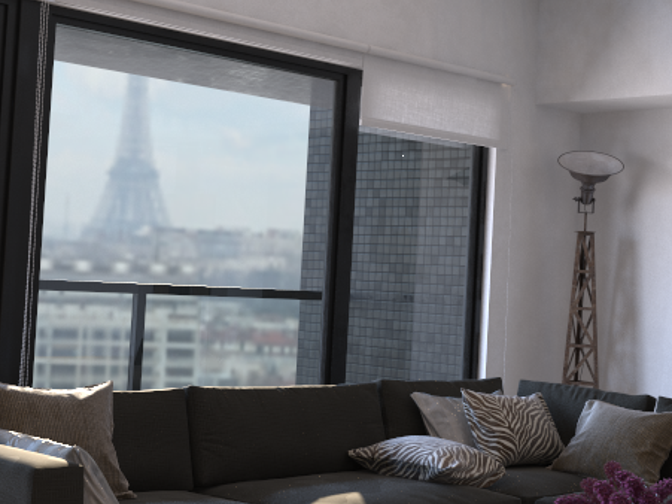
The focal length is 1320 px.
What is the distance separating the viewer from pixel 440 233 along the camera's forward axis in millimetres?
6397

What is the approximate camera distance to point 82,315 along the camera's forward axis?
5.04 m

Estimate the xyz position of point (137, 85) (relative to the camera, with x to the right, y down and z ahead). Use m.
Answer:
(-0.77, -0.65, 5.18)

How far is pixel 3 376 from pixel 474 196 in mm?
2682

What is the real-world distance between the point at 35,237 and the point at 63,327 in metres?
0.36

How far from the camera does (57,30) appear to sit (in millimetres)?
4931

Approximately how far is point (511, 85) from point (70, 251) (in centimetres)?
258

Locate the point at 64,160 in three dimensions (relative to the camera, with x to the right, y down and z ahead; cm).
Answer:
(-101, -34, 497)

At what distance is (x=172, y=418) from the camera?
15.2ft

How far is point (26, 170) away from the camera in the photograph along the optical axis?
15.7 ft

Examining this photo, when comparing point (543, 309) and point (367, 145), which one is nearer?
point (367, 145)

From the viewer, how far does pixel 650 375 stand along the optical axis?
662cm

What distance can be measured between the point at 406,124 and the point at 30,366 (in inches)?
83.7

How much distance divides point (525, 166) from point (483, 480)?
7.26 ft

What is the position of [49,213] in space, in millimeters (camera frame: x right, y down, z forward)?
(-1056, -142, 4929)

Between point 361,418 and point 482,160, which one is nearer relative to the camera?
point 361,418

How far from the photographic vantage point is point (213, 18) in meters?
5.28

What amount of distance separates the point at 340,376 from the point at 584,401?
109cm

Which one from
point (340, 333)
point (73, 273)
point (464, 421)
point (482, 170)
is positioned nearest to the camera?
point (73, 273)

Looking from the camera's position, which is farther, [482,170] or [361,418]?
[482,170]

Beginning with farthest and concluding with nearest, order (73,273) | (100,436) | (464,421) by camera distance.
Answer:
(464,421) > (73,273) > (100,436)

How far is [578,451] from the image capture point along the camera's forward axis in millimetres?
5233

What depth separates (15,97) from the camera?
4763mm
